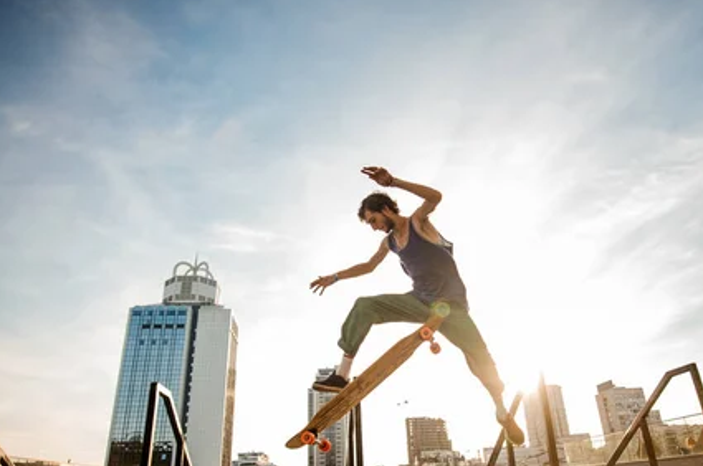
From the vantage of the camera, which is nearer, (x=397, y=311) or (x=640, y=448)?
(x=397, y=311)

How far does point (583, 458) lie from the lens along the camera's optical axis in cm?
1351

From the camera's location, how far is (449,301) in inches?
187

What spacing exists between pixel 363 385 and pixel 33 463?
1429 centimetres

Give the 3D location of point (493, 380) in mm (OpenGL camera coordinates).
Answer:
(1676, -1741, -4940)

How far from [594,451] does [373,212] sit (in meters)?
13.2

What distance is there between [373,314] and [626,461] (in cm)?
1166

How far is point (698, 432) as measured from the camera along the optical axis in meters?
10.9

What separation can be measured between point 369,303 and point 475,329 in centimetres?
126

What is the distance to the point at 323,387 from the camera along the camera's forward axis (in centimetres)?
477

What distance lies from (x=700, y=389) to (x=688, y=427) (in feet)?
25.2

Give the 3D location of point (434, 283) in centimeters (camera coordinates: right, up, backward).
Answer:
(93, -58, -481)

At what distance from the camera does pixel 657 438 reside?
11.9 metres

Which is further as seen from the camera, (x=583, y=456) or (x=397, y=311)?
(x=583, y=456)

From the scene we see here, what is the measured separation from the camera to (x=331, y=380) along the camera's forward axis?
15.6 ft

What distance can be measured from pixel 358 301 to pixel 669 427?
12.3 metres

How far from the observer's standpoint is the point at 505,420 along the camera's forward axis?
528 centimetres

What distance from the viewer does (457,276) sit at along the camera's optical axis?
4.94 metres

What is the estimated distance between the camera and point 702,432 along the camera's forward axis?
10904 millimetres

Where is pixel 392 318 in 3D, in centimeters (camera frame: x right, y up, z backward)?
(47, -94, -472)
